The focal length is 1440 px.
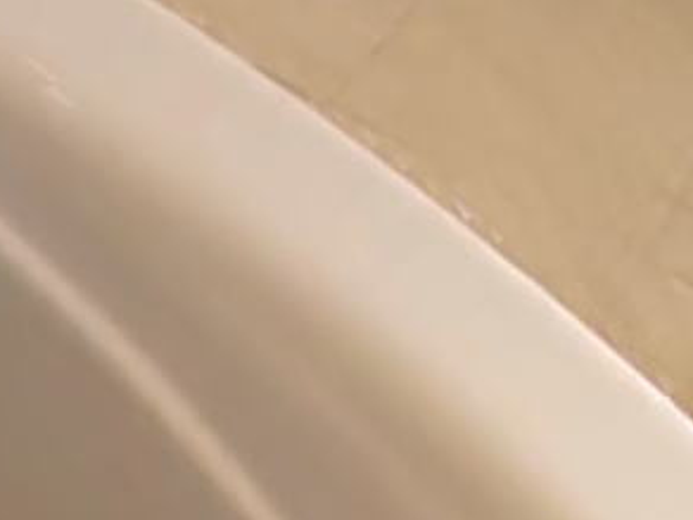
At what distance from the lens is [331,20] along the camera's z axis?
129.6 centimetres

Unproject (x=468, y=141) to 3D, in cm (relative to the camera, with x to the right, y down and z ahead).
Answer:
(10.0, -9.7, 119.1)

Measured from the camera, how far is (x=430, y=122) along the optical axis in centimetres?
121.9

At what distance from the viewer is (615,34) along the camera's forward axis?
1.313 meters

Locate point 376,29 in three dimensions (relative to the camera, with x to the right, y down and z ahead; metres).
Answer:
(0.026, -0.204, 1.298)

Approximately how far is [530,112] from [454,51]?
0.103 meters

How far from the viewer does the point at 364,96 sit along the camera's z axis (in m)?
1.237

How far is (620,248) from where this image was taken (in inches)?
44.31

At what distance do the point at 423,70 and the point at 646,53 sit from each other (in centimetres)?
20.2

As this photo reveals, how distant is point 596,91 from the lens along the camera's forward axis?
1.266m

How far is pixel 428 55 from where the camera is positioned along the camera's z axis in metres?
1.278

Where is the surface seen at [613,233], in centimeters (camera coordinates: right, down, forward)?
(20.9, -2.0, 113.6)

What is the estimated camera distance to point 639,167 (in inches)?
47.31

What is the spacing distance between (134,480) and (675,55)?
28.43 inches

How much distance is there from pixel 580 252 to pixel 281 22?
35.6 centimetres

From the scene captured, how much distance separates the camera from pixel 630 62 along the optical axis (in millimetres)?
1285
